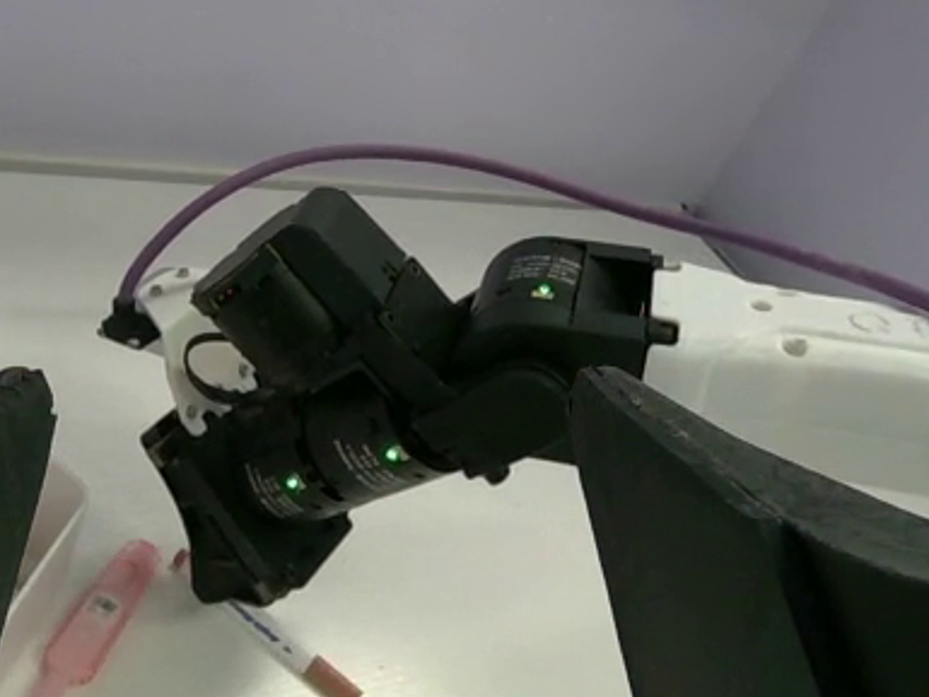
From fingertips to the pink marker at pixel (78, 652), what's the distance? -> 0.352 m away.
